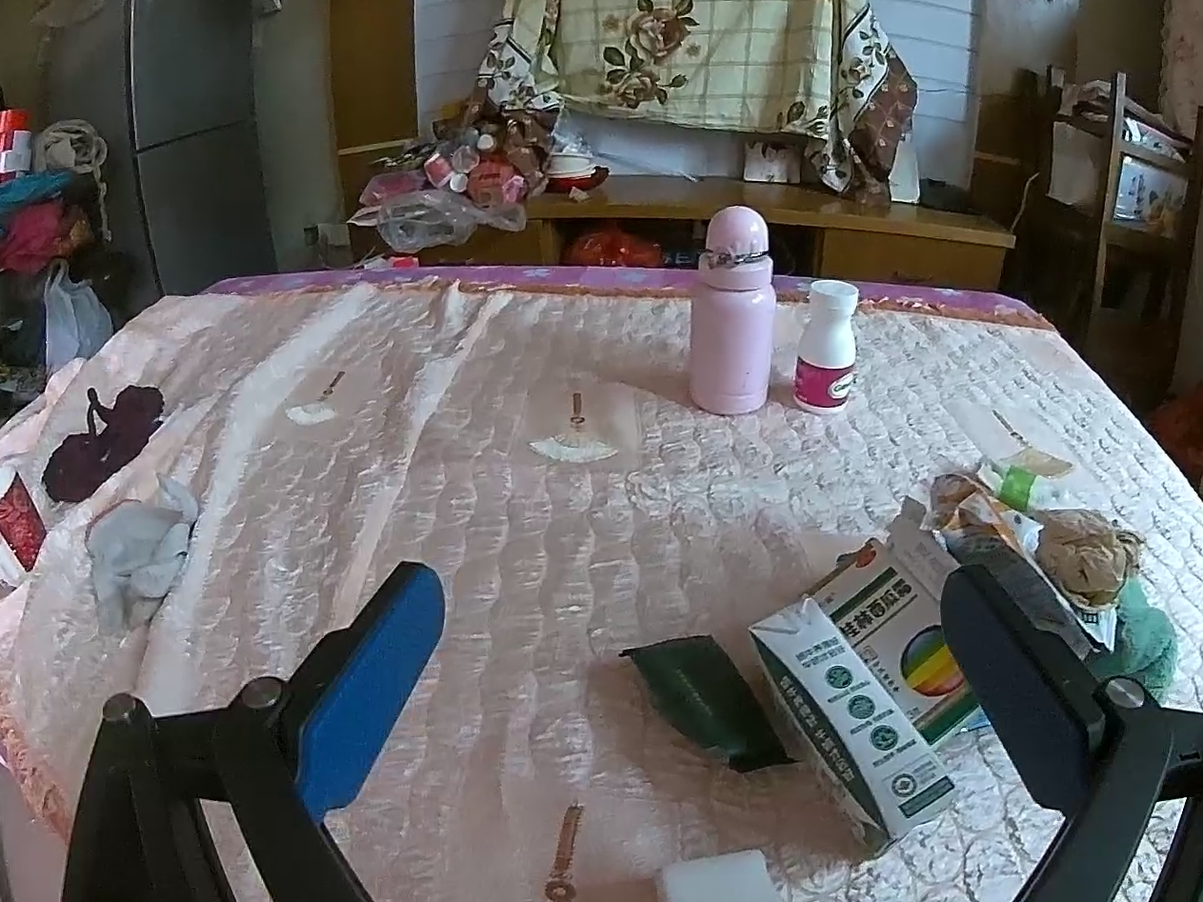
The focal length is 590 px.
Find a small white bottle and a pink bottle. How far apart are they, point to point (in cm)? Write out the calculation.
Small white bottle: pixel (826, 350), depth ≈ 45.8 cm
Pink bottle: pixel (731, 329), depth ≈ 44.1 cm
Offset in the image plane ≈ 7.9 cm
Depth offset = 45.8 - 44.1 = 1.7 cm
Total distance = sqrt(offset in the image plane^2 + depth offset^2) = sqrt(7.9^2 + 1.7^2) = 8.1 cm
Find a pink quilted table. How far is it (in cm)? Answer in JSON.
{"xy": [462, 491], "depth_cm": 38.7}
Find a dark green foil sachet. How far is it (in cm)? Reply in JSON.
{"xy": [705, 700], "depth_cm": 23.3}
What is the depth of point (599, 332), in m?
0.611
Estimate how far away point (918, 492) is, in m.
0.394
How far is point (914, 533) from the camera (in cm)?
24.9
